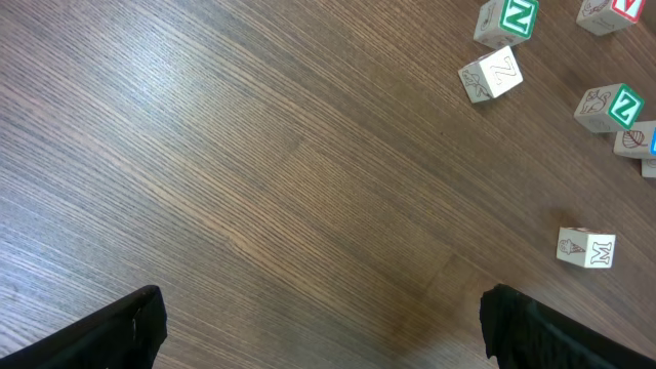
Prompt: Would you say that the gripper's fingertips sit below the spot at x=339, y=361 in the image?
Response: no

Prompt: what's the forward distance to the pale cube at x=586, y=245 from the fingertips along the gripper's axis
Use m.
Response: 0.162 m

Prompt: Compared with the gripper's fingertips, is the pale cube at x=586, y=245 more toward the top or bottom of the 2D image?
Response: top

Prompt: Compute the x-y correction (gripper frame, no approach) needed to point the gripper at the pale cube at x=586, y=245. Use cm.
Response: right 22.3 cm, down 9.9 cm

